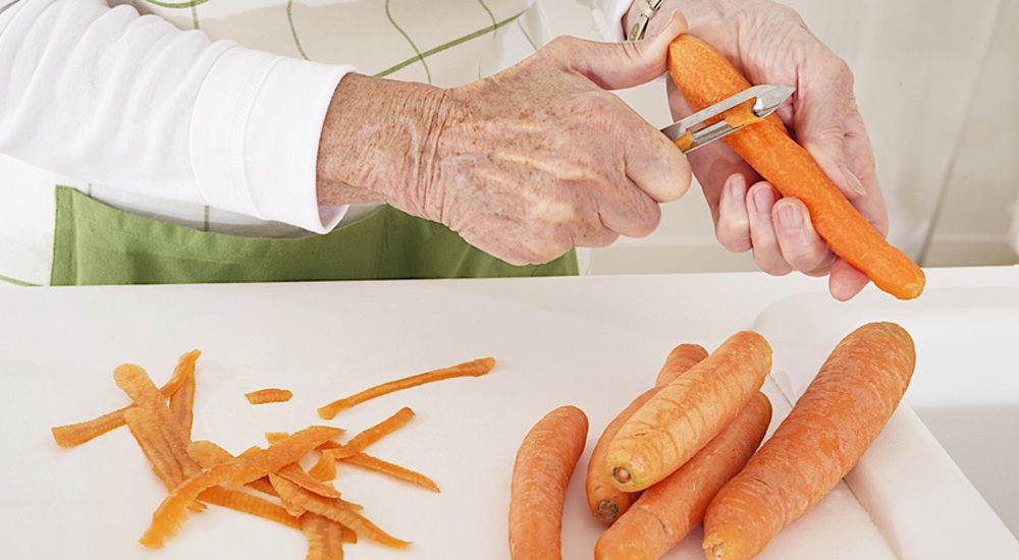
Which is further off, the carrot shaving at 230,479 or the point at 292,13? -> The point at 292,13
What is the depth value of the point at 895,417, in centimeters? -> Approximately 77.6 cm
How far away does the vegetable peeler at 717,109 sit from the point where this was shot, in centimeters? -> Approximately 79.7 cm
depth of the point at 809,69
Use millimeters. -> Approximately 843 mm
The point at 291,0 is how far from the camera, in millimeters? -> Approximately 910 mm
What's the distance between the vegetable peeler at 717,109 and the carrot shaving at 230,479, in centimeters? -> Approximately 29.9 cm
